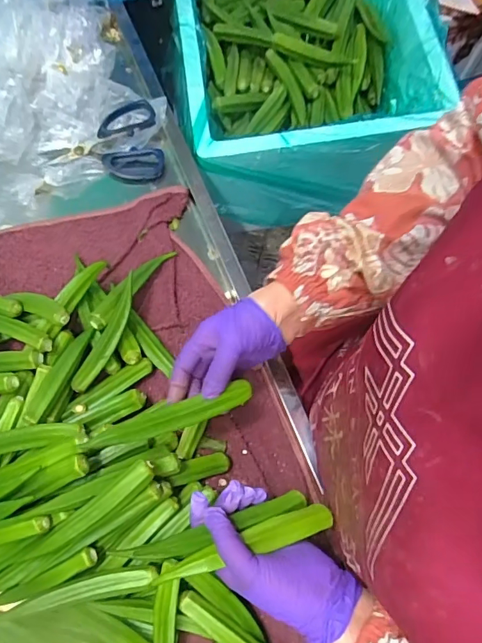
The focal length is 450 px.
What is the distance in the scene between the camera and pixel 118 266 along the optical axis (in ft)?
1.788

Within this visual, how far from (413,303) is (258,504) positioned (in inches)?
8.07

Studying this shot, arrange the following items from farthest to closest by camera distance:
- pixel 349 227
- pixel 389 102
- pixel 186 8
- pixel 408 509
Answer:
1. pixel 389 102
2. pixel 186 8
3. pixel 349 227
4. pixel 408 509

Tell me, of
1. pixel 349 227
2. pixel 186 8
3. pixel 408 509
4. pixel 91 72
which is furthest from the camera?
pixel 186 8

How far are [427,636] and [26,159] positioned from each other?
66.2 centimetres

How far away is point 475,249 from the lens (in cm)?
24.5

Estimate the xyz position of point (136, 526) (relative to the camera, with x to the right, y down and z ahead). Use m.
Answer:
(-0.102, 0.200, 0.388)

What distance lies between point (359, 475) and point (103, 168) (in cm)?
50.7

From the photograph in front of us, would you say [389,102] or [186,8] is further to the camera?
[389,102]

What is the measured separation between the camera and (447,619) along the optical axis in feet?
0.630

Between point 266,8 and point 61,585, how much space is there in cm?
93.8

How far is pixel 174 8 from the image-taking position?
0.773 meters

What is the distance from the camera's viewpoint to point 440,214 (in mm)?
384

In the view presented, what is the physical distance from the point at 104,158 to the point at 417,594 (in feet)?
1.937

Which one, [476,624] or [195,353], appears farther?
[195,353]

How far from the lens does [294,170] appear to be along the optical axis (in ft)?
2.333

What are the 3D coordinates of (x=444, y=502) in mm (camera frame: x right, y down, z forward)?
(94, 89, 212)

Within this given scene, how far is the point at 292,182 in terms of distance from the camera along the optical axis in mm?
733

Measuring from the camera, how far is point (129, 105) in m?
0.640

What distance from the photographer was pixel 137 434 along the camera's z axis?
360 mm

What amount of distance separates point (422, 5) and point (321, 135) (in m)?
0.238

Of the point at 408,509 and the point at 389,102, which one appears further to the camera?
the point at 389,102

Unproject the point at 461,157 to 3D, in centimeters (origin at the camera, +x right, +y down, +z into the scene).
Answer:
(15.3, -10.7, 37.9)
